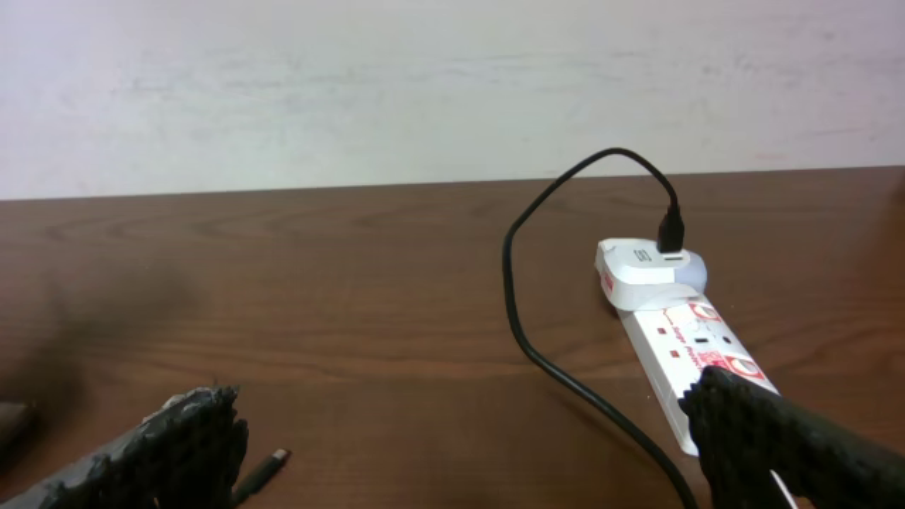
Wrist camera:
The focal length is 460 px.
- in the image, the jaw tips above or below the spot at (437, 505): Above.
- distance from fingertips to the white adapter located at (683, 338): 25.2 cm.
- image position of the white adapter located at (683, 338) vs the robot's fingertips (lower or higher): Higher.
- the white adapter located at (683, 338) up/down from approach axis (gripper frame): Down by 10.2 cm.
